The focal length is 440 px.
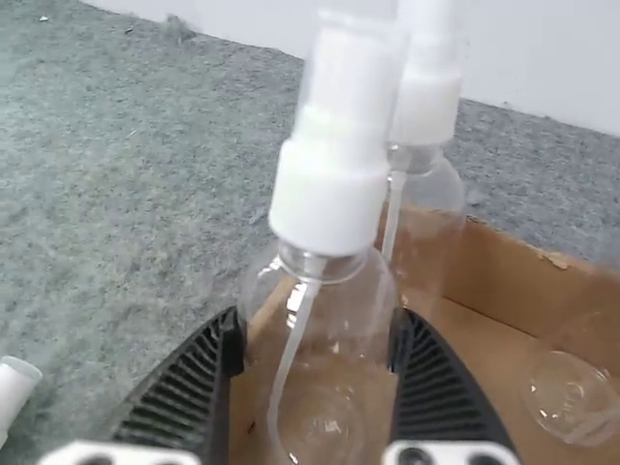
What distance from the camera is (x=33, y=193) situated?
11.84 inches

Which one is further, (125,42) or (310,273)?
(125,42)

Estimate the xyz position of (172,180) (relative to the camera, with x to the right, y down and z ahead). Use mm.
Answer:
(-106, -38, 316)

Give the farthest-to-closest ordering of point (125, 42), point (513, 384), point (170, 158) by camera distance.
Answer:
point (125, 42) > point (170, 158) > point (513, 384)

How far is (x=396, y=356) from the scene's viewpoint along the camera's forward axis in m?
0.11

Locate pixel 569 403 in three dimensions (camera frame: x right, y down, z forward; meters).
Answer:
(0.125, 0.085, 0.219)

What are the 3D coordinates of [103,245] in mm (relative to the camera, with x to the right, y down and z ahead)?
(-134, 8, 272)

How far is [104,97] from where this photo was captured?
388 mm

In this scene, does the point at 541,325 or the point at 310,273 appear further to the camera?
the point at 541,325

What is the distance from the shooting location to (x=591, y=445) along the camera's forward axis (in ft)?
0.68

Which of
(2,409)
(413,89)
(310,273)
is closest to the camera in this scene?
(310,273)

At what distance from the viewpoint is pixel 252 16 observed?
441 mm

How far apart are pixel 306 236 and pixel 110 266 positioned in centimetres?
20.5

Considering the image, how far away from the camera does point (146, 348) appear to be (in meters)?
0.23

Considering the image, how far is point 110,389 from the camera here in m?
0.21

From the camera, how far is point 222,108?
381 millimetres

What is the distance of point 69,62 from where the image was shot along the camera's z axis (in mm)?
430

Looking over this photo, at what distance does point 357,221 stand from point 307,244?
12mm

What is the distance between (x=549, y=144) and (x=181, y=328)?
1.064 feet

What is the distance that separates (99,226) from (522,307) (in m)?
0.26

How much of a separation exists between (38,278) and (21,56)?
1.008ft

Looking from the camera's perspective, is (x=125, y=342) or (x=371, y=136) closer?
(x=371, y=136)

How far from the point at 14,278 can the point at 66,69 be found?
0.850 feet
